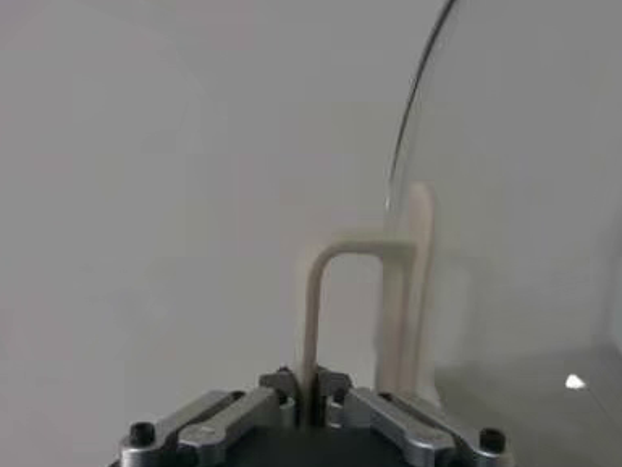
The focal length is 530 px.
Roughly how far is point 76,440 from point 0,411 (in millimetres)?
92

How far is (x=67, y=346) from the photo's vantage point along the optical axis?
572 mm

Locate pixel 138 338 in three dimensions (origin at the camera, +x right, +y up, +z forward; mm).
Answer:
(-190, -115, 571)

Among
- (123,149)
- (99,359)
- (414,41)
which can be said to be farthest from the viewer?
(99,359)

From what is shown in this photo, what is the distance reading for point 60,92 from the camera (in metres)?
0.50

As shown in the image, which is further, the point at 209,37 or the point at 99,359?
the point at 99,359

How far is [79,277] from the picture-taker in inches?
21.91

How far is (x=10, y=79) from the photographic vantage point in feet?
1.62

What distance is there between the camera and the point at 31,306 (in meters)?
0.56

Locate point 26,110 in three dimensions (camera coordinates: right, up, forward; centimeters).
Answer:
(-27.7, 11.9, 50.3)

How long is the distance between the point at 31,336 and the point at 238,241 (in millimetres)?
258

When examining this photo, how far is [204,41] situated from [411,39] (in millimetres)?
182

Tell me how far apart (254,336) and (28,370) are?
259mm

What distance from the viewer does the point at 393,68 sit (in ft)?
1.58

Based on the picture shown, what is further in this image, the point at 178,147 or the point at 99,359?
the point at 99,359

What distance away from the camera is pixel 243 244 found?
55.5 cm

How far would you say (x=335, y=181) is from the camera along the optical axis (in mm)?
525

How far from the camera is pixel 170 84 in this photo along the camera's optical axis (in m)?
0.49

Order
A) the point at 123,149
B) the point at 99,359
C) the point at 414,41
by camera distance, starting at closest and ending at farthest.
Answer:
the point at 414,41 → the point at 123,149 → the point at 99,359

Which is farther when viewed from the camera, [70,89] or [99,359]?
[99,359]

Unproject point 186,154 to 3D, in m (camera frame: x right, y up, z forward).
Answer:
(-0.123, 0.077, 0.518)

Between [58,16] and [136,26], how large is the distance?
73 mm

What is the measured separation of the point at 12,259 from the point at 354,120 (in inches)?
15.22
